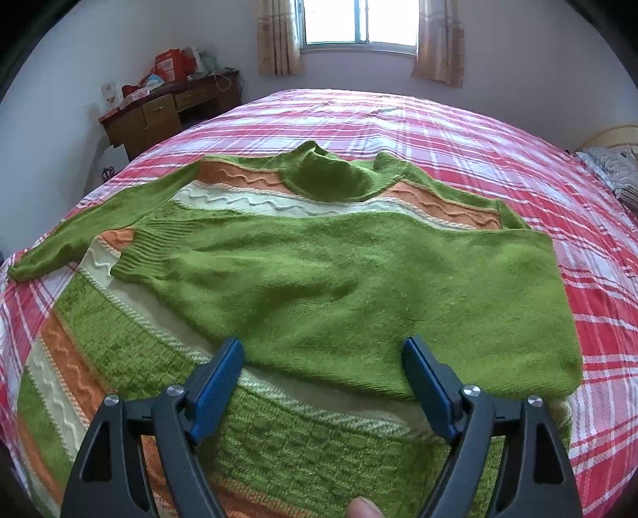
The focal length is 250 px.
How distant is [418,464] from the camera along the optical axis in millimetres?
75

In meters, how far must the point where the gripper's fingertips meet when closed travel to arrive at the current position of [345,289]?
0.031

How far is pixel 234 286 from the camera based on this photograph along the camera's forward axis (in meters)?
0.131

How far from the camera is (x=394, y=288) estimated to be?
0.129 meters

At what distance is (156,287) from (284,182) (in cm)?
16.3

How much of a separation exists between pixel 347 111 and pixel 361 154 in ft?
1.068

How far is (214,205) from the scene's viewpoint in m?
0.219

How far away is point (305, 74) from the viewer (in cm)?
155.1

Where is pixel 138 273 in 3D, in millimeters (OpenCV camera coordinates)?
(-137, 0, 146)

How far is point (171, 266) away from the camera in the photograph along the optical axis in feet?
0.471

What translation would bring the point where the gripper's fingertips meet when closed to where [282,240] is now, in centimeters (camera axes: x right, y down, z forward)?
(-2.9, -6.1, 4.1)

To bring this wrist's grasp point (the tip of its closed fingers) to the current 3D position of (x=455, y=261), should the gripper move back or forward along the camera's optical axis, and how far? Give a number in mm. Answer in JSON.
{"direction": "forward", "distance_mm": 22}

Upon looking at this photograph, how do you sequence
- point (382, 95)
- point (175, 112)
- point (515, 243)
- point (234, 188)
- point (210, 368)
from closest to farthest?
1. point (210, 368)
2. point (515, 243)
3. point (234, 188)
4. point (382, 95)
5. point (175, 112)

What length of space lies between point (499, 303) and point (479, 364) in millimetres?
54

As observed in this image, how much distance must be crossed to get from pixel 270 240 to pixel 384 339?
10.4 cm

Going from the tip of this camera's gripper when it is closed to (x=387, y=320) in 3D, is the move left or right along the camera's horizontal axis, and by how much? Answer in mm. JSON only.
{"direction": "right", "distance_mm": 31}

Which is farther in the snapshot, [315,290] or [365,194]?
[365,194]

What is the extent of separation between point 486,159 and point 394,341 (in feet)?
1.311

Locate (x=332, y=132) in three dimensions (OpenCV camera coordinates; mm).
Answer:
(19, -245, 372)

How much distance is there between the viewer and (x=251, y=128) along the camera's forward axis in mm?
428

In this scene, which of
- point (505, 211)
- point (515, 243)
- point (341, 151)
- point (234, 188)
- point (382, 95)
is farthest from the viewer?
point (382, 95)

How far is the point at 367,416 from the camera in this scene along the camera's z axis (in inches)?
3.61

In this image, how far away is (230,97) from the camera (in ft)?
5.469

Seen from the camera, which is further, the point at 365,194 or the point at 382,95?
the point at 382,95

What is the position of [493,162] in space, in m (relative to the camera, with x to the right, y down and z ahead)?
(0.294, -0.192, 0.310)

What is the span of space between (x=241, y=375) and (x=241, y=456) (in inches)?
1.55

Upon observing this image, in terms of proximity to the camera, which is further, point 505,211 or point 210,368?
point 505,211
